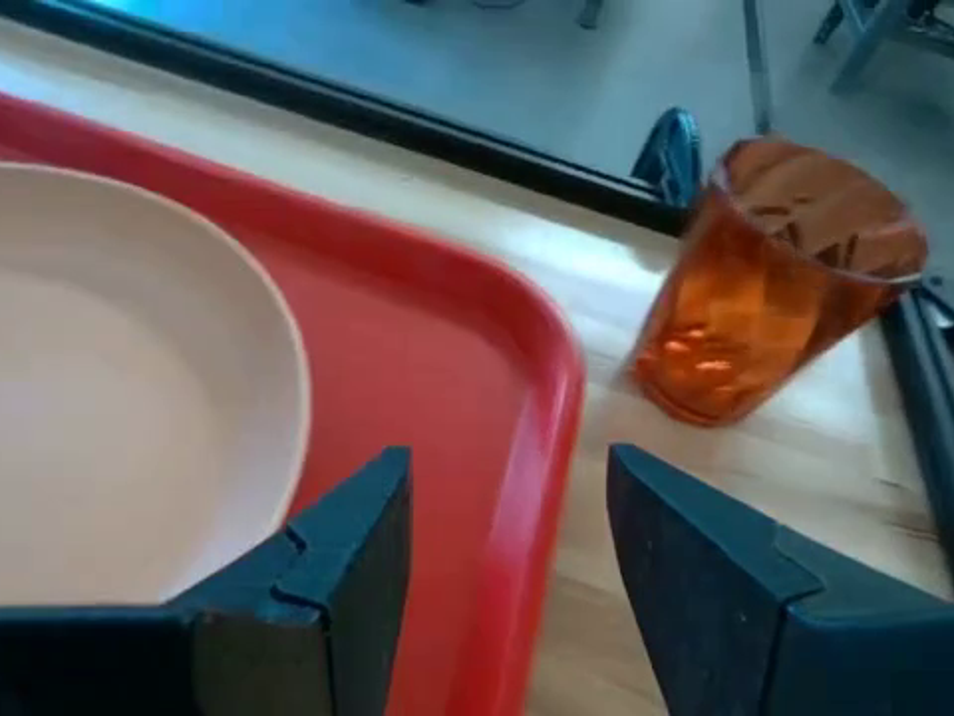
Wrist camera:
Looking at the cup, how wide is it? (in cm) Leave out the unit.

8.1

Report the depth value at the cup. (in cm) Leave out the unit.

25.6

